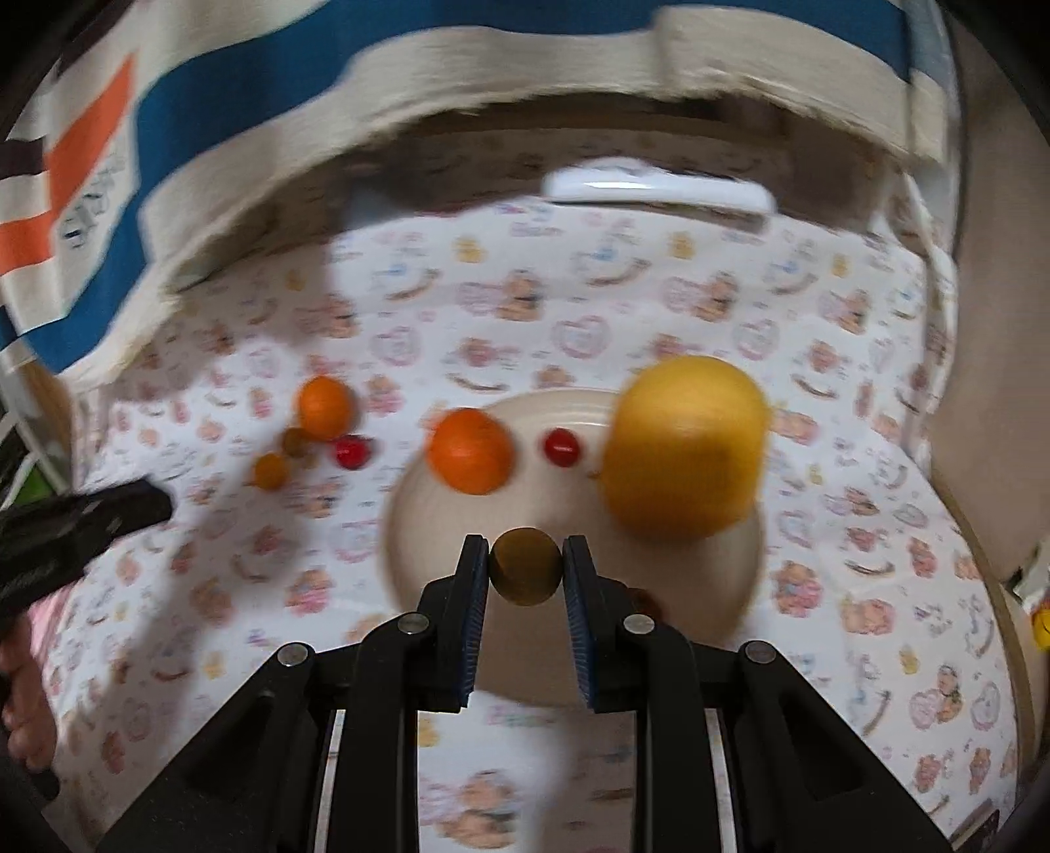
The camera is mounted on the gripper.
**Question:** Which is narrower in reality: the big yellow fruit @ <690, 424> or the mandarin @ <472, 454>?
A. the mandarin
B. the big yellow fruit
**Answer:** A.

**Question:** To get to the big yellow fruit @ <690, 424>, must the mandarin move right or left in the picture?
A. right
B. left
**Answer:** A.

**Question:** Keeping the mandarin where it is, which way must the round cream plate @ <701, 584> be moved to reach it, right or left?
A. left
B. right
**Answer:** A.

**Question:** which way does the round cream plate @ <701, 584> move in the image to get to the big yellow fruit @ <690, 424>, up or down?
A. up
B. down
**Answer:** A.

